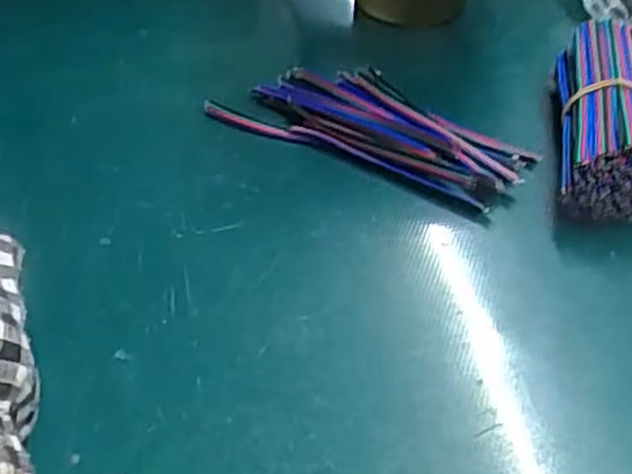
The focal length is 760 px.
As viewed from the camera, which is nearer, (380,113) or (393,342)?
(393,342)

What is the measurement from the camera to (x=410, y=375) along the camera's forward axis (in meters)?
0.261

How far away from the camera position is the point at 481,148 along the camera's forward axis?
32.3 centimetres

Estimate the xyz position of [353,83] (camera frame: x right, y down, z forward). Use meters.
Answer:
(0.018, -0.073, 0.359)

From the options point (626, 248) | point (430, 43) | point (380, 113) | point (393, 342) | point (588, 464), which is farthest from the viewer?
point (430, 43)

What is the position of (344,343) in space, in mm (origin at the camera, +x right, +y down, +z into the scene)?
(10, 38, 271)

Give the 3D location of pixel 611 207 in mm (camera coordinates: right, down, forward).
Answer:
(116, -12, 300)

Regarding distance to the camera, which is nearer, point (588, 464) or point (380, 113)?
point (588, 464)

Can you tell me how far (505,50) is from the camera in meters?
0.394

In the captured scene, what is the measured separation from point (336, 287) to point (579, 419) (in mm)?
96

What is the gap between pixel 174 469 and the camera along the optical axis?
0.240 m

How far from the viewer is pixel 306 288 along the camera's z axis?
289 mm

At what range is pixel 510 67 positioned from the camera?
38.5 centimetres

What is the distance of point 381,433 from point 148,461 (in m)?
0.074

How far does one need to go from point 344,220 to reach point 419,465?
10.9cm

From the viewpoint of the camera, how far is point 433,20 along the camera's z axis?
0.408m

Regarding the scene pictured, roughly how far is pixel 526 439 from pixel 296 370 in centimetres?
7.8

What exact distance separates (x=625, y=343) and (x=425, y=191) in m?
0.098

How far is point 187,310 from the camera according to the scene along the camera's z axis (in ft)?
0.928

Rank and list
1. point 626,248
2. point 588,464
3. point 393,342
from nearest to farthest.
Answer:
1. point 588,464
2. point 393,342
3. point 626,248

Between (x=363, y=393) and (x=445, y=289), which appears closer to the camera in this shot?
(x=363, y=393)

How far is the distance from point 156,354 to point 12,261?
5.8 cm

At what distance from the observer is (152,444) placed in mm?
245
